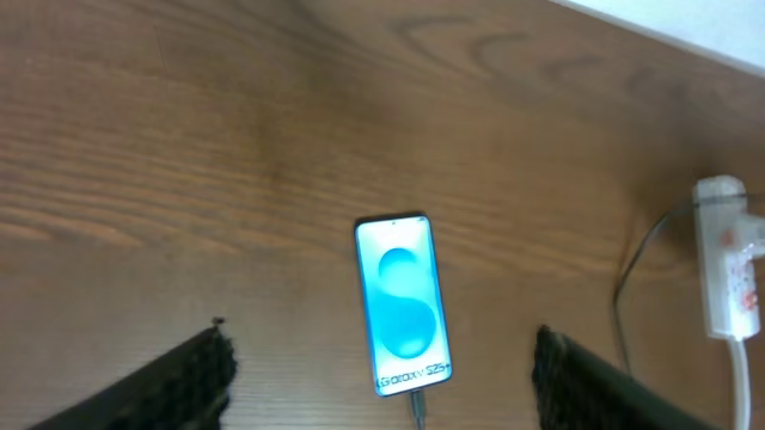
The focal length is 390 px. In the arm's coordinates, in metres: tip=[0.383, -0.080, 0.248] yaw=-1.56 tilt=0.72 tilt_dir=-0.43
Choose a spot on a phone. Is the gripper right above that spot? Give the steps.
Phone: at (395, 237)
Spot straight below the gripper: (280, 305)
Error right in the image ≈ 0.101 m
Error up in the image ≈ 0.062 m
Image right, in the arm's axes = (cos(yaw), sin(yaw)) = (cos(-1.56), sin(-1.56)) = (0.011, -1.000)
Image up, in the arm's axes = (-sin(yaw), cos(yaw)) = (1.000, 0.011)
Move = error right · image right + error up · image up = 0.101 · (0.011, -1.000) + 0.062 · (1.000, 0.011) = (0.063, -0.100) m
Goal = tip + move = (0.383, -0.080) + (0.063, -0.100) = (0.446, -0.180) m
Distance to move = √(0.063² + (-0.100)²) = 0.118 m
Lined up (within 0.02 m)? 0.118 ≥ 0.02, so no
